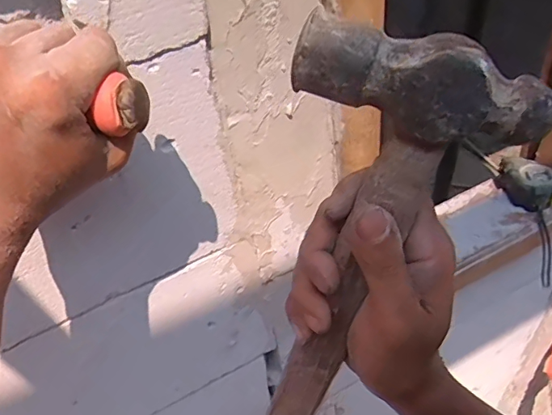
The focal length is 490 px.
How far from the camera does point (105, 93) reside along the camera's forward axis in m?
0.239

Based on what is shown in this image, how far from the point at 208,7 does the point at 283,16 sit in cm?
6.3

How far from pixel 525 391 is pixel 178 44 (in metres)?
1.196

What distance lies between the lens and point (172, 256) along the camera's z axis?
1.470 ft

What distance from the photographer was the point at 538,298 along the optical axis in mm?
882

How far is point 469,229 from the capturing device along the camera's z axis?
0.717 m

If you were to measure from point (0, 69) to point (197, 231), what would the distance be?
25.2cm

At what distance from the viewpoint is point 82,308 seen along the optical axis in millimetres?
429

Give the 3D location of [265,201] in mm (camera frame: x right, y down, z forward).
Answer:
(-10, -6, 461)

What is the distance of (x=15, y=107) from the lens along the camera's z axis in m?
0.214

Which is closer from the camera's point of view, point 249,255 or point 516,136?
point 516,136

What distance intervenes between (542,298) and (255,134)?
2.379 ft

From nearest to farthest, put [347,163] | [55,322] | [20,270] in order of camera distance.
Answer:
[20,270], [55,322], [347,163]

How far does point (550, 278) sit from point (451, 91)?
75.3 cm

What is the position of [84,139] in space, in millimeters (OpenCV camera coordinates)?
(-93, -33, 238)

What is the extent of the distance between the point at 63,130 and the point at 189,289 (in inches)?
10.84

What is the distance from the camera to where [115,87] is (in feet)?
0.787

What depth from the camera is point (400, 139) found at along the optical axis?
212 mm

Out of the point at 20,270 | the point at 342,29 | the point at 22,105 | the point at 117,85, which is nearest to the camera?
the point at 342,29

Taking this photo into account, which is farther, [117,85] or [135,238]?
[135,238]

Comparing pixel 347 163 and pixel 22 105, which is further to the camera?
pixel 347 163

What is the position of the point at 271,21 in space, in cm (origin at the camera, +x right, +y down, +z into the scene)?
(-0.4, -13.8, 37.1)

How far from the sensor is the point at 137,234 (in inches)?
16.64
